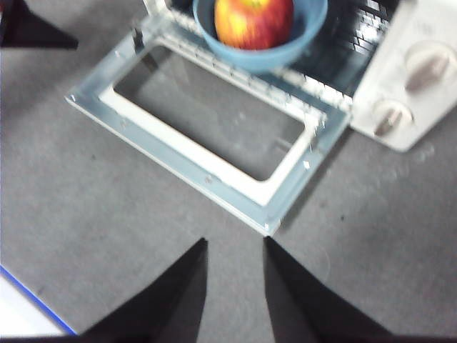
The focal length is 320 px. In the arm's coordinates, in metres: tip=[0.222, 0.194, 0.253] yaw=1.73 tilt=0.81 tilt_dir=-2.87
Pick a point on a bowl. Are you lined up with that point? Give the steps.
Bowl: pixel (263, 55)
Where the gripper would land if lowered straight down: (259, 293)
Error right in the picture ≈ 0.014 m
Error up in the picture ≈ 0.200 m
Picture right, in the arm's axes = (cos(yaw), sin(yaw)) = (cos(1.73), sin(1.73)) = (-0.159, 0.987)
Picture up, in the arm's axes = (-sin(yaw), cos(yaw)) = (-0.987, -0.159)
Move = error right × picture right + error up × picture up = 0.014 × (-0.159, 0.987) + 0.200 × (-0.987, -0.159) = (-0.200, -0.018) m
Goal = tip + move = (0.222, 0.194) + (-0.200, -0.018) = (0.022, 0.176) m
Distance to move = √((-0.200)² + (-0.018)²) = 0.201 m
Lined up (within 0.02 m)? 0.201 ≥ 0.02, so no
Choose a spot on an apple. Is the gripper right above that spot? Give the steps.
Apple: pixel (253, 21)
Where the gripper would land if lowered straight down: (259, 293)
Error right in the picture ≈ 0.006 m
Error up in the picture ≈ 0.226 m
Picture right, in the arm's axes = (cos(yaw), sin(yaw)) = (cos(1.73), sin(1.73)) = (-0.159, 0.987)
Picture up, in the arm's axes = (-sin(yaw), cos(yaw)) = (-0.987, -0.159)
Move = error right × picture right + error up × picture up = 0.006 × (-0.159, 0.987) + 0.226 × (-0.987, -0.159) = (-0.224, -0.030) m
Goal = tip + move = (0.222, 0.194) + (-0.224, -0.030) = (-0.002, 0.164) m
Distance to move = √((-0.224)² + (-0.030)²) = 0.226 m
Lined up (within 0.02 m)? 0.226 ≥ 0.02, so no
